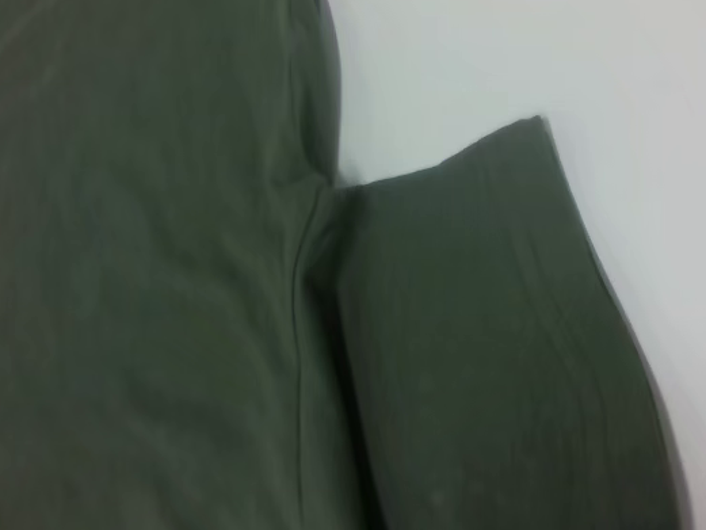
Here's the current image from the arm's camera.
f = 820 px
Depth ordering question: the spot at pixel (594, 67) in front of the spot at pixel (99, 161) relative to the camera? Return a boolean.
True
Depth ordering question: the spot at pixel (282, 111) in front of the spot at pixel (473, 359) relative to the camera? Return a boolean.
False
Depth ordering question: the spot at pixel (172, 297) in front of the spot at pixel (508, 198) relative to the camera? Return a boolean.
False
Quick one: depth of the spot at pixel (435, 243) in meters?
0.247 m
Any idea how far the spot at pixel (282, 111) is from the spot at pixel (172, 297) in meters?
0.084 m
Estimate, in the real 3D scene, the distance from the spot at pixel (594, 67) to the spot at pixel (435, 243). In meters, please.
0.067 m
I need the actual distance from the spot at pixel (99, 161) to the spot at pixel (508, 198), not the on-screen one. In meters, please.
0.204 m
